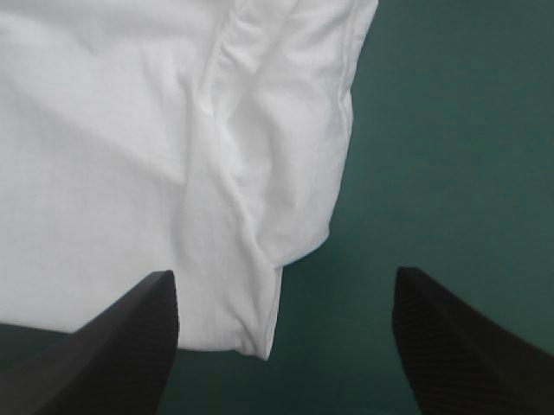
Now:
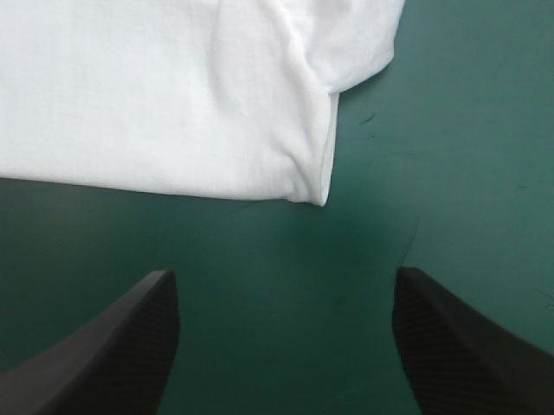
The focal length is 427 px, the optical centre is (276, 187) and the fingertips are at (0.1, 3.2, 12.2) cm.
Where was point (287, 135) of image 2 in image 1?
[238, 300]
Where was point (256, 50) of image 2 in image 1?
[215, 223]
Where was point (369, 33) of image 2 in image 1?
[308, 224]
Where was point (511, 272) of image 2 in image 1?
out of view
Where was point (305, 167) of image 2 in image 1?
[252, 331]
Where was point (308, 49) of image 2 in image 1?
[258, 231]
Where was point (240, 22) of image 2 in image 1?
[202, 201]
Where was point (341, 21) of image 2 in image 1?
[286, 215]
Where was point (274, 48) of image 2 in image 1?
[230, 225]
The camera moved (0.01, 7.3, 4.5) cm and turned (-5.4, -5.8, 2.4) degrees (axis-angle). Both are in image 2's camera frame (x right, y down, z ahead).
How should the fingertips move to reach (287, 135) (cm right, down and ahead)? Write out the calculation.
Same point in image 1: (238, 300)
Lens distortion: small
Without the rotation = (238, 300) rotated by (5.4, 5.8, -2.4) degrees = (285, 258)
Shift in y = 258 - 135 = 123 px
Pixels from centre = 258 - 187 = 71 px
Depth = (focal length × move down - pixels from centre × move ahead) / shift = (427 × 7.3 - 71 × 4.5) / 123 = (3117.1 - 319.5) / 123 = 2797.6 / 123 = 22.7 cm
Right of the camera = (x - centre x) × depth / focal length = (287 - 276) × 22.7 / 427 = 0.6 cm
Down from the camera = (y - centre y) × depth / focal length = (135 - 187) × 22.7 / 427 = -2.8 cm
From the fingertips = (right, down, depth) - fingertips = (0.6, -2.8, 22.7) - (0.1, 3.2, 12.2) = (0.5, -6.0, 10.5) cm
Would the fingertips close on that exact spot? no
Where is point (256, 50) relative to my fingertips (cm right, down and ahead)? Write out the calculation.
Same point in image 1: (215, 223)
Lens distortion: small
Without the rotation = (215, 223) rotated by (5.4, 5.8, -2.4) degrees = (259, 184)
Shift in y = 184 - 50 = 134 px
Pixels from centre = 184 - 187 = -3 px
Depth = (focal length × move down - pixels from centre × move ahead) / shift = (427 × 7.3 - (-3) × 4.5) / 134 = (3117.1 - (-13.5)) / 134 = 3130.6 / 134 = 23.4 cm
Right of the camera = (x - centre x) × depth / focal length = (256 - 276) × 23.4 / 427 = -1.1 cm
Down from the camera = (y - centre y) × depth / focal length = (50 - 187) × 23.4 / 427 = -7.5 cm
From the fingertips = (right, down, depth) - fingertips = (-1.1, -7.5, 23.4) - (0.1, 3.2, 12.2) = (-1.2, -10.7, 11.2) cm
Would the fingertips close on that exact spot? no
